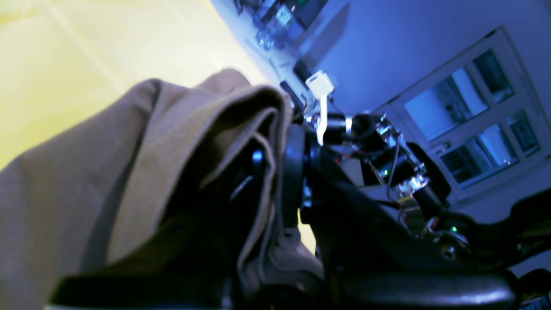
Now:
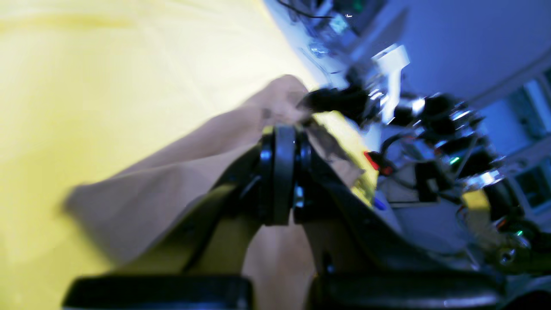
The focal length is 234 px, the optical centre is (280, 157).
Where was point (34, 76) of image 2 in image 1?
out of view
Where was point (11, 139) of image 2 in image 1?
out of view
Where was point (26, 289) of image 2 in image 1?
out of view
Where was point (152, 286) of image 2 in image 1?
on the gripper
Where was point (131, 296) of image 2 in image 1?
on the gripper
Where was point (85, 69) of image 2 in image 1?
out of view
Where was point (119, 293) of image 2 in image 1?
on the gripper
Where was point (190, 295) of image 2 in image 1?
on the gripper
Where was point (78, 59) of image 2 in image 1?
out of view
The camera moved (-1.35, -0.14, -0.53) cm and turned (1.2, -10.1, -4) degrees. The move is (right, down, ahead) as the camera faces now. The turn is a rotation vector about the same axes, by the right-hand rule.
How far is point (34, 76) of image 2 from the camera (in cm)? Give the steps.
Same point in image 1: out of view, so can't triangulate
Depth by eye ≈ 15.1 cm
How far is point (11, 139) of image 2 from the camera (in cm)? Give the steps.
Same point in image 1: out of view, so can't triangulate
Depth by eye ≈ 12.5 cm
